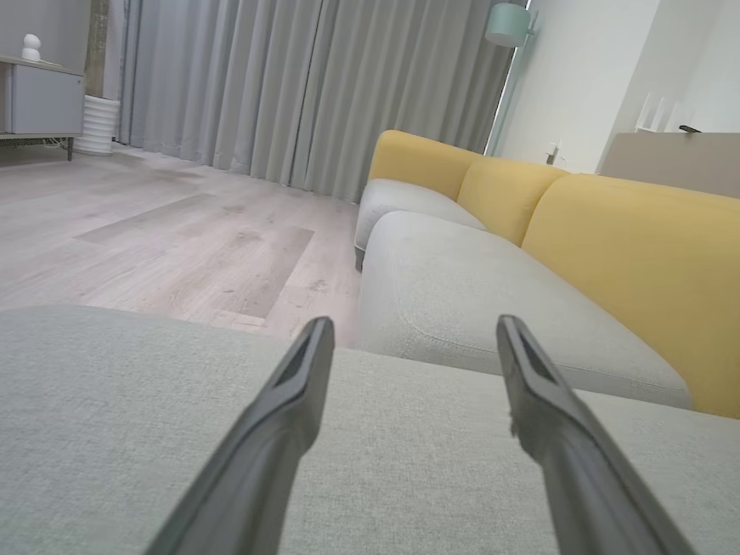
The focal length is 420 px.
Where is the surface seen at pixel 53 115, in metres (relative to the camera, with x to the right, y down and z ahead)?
(-1.630, -0.839, 2.280)

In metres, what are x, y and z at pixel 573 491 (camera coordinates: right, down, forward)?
(0.032, 0.034, 0.061)

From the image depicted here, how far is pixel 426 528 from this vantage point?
0.749 feet

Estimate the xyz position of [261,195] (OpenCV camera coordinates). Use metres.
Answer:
(-0.735, -0.556, 2.942)

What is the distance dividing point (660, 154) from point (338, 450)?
1.644 metres

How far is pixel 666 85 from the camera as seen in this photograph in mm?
1660

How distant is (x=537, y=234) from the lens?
1540mm

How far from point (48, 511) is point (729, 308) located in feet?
3.070

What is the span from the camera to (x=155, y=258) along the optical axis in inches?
59.05

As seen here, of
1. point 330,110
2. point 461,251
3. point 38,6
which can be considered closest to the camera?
point 461,251

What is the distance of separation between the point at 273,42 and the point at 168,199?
1774 mm

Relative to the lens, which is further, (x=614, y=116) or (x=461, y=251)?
(x=614, y=116)

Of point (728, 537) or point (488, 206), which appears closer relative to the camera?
point (728, 537)

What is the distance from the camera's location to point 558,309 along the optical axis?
0.769 m

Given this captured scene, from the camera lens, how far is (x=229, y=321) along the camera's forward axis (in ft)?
3.933

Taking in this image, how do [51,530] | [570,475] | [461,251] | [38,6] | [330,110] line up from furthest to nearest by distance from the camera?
[330,110]
[38,6]
[461,251]
[51,530]
[570,475]

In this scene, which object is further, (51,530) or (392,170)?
(392,170)

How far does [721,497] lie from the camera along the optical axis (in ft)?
0.977

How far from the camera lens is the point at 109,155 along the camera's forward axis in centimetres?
292.9

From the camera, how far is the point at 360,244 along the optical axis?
1.888 metres

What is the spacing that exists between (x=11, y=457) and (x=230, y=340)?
194mm

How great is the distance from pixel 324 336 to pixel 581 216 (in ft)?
4.495

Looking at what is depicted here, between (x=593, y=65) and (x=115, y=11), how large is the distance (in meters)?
3.359
